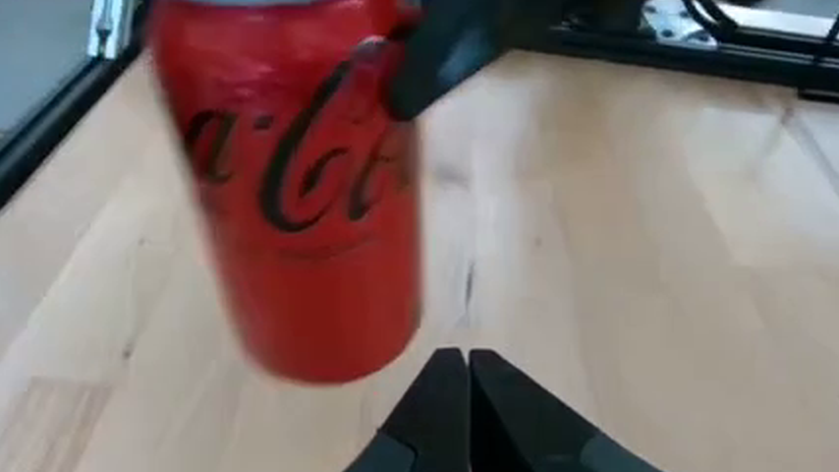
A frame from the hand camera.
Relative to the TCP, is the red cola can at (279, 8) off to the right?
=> no
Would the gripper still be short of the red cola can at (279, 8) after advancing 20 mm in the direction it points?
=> yes
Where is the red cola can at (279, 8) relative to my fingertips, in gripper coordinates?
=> left: 34 mm, then up: 60 mm, then forward: 37 mm
